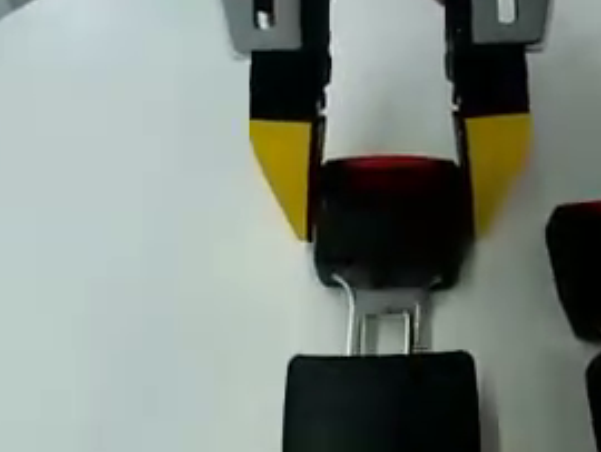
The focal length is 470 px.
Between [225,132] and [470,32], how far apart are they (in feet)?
0.45

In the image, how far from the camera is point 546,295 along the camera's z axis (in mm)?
151

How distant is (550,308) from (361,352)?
0.226 feet

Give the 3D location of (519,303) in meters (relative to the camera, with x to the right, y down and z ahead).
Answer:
(0.076, 0.026, 0.151)

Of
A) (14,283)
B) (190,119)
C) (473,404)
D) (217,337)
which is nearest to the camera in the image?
(473,404)

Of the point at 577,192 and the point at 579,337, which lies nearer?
the point at 579,337

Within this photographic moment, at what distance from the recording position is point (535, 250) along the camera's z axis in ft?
0.53

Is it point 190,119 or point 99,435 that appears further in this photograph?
point 190,119

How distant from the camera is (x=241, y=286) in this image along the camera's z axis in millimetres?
179

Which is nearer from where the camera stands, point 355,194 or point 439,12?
point 355,194

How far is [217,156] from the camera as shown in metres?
0.23

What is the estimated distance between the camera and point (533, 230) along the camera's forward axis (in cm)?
16.8

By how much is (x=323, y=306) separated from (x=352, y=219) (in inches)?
1.28

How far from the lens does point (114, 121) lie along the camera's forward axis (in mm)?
275

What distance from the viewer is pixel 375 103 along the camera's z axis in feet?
0.76

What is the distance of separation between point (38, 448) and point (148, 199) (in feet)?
0.40

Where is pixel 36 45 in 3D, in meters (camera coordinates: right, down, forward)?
(-0.286, -0.203, 0.429)

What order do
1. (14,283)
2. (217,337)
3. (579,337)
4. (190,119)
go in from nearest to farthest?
1. (579,337)
2. (217,337)
3. (14,283)
4. (190,119)

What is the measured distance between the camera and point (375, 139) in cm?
21.4

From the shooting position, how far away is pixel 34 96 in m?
0.34

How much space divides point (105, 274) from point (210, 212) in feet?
0.18

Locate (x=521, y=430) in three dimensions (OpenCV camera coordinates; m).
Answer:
(0.068, 0.062, 0.125)
